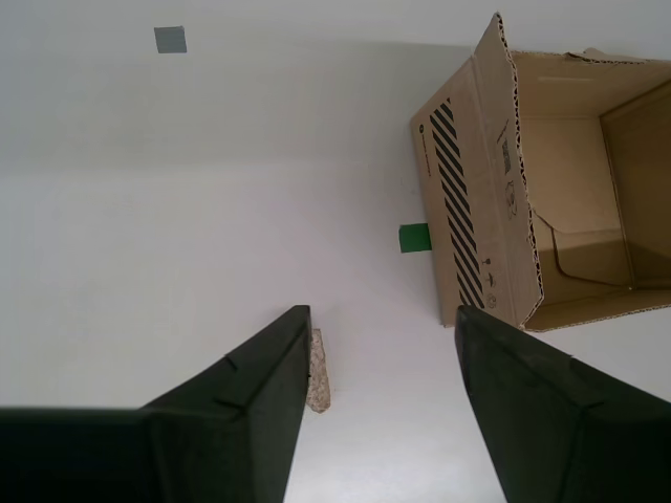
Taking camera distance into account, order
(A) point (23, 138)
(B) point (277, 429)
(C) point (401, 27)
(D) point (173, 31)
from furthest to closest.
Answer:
(C) point (401, 27) > (D) point (173, 31) > (A) point (23, 138) > (B) point (277, 429)

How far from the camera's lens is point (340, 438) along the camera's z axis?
333mm

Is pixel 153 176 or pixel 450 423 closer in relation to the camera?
pixel 153 176

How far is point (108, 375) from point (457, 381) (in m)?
0.280

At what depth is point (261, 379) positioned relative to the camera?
0.065 meters

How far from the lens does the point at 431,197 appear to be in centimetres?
36.4

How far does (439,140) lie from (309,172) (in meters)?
0.111

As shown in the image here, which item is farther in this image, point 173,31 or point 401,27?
point 401,27

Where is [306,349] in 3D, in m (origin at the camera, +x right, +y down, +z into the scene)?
(-0.008, 0.021, 0.094)

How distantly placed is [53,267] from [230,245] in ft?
0.403

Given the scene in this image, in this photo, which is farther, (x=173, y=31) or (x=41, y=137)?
(x=173, y=31)

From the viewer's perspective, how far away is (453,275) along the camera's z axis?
0.343 m

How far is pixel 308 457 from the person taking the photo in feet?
1.064

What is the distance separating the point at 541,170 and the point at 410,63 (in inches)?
6.64

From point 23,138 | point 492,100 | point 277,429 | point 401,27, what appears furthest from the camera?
point 401,27

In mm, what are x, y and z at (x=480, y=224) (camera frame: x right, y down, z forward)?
(98, -22, 297)

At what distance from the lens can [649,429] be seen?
47 mm

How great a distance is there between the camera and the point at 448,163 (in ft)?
1.092

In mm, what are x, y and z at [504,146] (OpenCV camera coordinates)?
(98, -66, 250)

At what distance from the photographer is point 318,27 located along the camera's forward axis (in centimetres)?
36.8

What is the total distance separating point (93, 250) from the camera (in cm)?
30.1

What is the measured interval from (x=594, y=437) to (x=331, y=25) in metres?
0.396

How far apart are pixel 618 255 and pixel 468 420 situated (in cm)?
23.6
